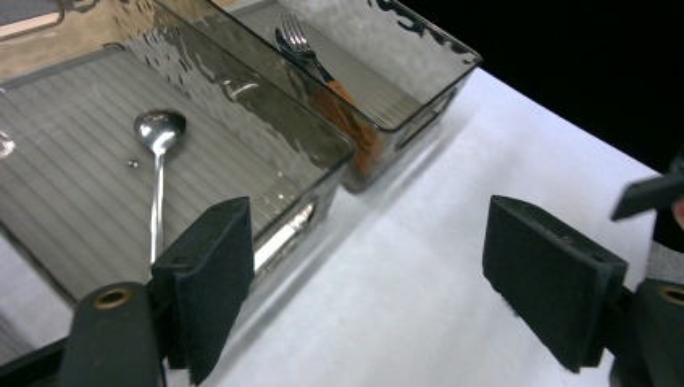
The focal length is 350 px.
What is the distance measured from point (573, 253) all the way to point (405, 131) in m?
0.19

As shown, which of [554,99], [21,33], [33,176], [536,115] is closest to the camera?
[33,176]

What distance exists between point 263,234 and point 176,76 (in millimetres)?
204

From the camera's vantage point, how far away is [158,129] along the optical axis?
271 millimetres

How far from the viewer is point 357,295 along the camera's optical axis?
24.1 cm

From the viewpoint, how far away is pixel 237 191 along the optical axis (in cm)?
26.4

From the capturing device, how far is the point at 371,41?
0.37 meters

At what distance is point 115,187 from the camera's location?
0.24 meters

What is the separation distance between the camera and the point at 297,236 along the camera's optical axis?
23.4 centimetres

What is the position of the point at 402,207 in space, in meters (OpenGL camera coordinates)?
(0.051, -0.011, -0.294)

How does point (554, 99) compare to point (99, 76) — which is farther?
point (554, 99)

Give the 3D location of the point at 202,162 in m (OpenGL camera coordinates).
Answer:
(-0.108, 0.025, -0.270)

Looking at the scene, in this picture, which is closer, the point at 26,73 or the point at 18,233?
the point at 18,233

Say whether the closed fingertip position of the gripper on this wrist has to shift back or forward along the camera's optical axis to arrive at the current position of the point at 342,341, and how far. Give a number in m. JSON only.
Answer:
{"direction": "forward", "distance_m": 0.109}

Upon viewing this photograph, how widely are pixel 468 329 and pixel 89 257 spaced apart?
0.25 metres

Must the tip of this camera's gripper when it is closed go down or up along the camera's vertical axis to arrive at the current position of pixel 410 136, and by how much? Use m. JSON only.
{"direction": "up", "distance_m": 0.056}

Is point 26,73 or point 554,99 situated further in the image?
point 554,99

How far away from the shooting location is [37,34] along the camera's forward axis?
27.2 cm

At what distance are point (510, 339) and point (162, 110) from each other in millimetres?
318

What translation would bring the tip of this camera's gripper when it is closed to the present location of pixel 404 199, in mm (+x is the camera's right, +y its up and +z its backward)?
(43, 3, -185)

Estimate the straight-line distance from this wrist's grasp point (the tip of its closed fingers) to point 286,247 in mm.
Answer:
124

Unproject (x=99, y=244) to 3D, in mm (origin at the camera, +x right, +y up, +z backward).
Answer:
(-153, -32, -219)

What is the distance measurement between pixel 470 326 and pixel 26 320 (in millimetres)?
271

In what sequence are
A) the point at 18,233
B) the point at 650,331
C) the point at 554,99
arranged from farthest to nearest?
the point at 554,99
the point at 18,233
the point at 650,331

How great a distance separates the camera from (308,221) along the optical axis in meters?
0.23

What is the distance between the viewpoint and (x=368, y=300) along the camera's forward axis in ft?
0.79

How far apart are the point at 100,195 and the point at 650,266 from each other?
465mm
